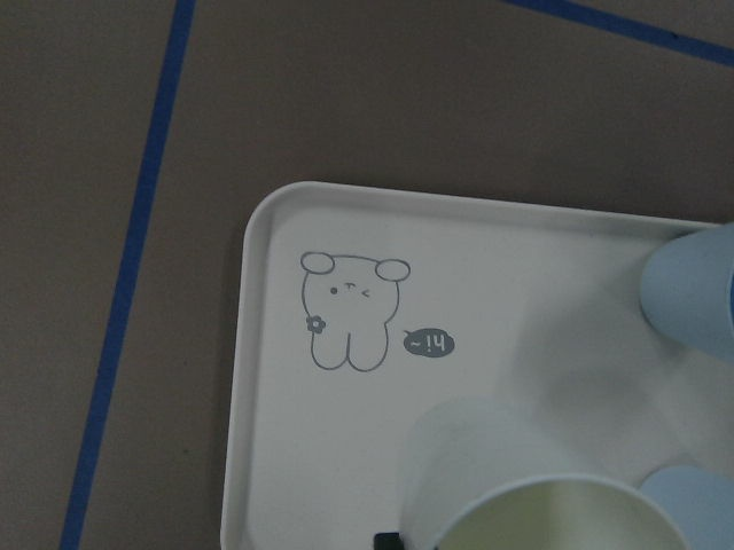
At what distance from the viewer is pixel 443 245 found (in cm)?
31.1

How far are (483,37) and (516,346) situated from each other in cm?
18.5

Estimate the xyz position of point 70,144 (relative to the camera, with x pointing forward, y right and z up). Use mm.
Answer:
(289, -161, 72)

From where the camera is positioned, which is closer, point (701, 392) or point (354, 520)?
point (354, 520)

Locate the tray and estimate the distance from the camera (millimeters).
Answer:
[275,343], 297 millimeters

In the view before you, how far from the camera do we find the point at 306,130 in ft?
0.993

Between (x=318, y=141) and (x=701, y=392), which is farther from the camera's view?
(x=701, y=392)

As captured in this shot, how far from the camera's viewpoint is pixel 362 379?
0.302m

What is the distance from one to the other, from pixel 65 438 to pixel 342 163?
0.214 metres

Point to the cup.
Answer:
[526,487]

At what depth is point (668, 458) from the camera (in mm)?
325

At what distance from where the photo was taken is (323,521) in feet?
0.978

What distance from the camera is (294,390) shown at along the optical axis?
0.297 metres

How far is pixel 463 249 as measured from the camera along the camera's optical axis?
1.025ft

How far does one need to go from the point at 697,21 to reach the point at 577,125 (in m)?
0.108

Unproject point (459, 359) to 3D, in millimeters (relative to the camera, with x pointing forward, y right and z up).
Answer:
(310, 53, -47)

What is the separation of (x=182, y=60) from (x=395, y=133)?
0.125 m

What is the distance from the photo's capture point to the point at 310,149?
11.92 inches

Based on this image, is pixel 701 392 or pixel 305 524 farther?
pixel 701 392
